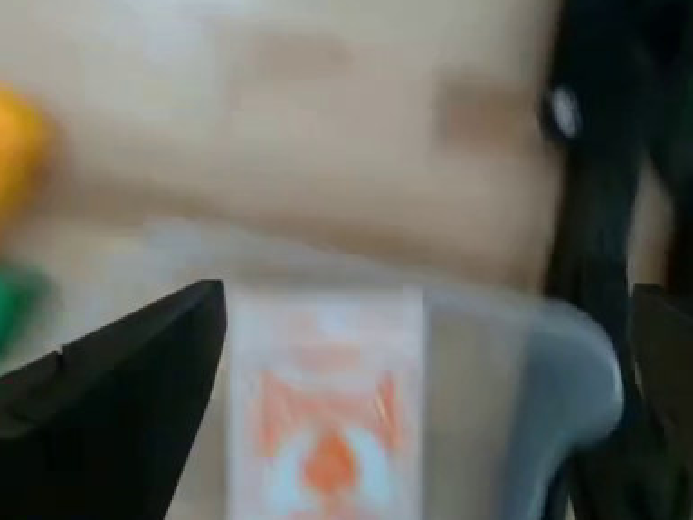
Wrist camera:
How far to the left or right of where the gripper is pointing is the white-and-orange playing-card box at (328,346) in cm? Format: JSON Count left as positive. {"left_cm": 2.9}
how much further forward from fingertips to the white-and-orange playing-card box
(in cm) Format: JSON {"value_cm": 9.4}
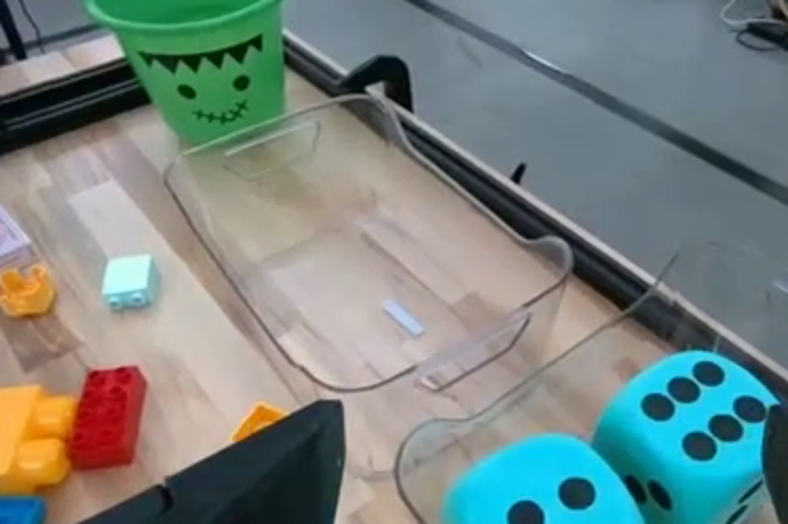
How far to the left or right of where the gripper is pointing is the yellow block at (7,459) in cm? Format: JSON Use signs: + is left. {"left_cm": 29.0}
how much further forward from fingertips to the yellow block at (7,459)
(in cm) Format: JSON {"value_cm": 23.9}
